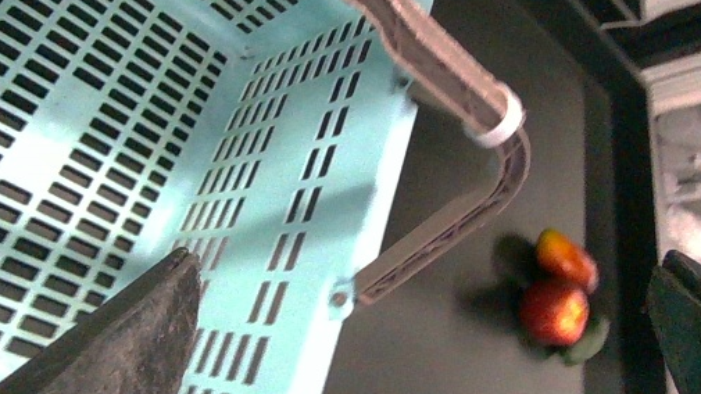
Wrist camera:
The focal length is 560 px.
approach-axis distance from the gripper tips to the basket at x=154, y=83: 31.3 centimeters
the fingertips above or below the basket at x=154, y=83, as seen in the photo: Below
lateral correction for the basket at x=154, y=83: Left
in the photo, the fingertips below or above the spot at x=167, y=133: Below
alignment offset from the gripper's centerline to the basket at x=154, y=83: 17.3 centimeters to the left, 9.8 centimeters down
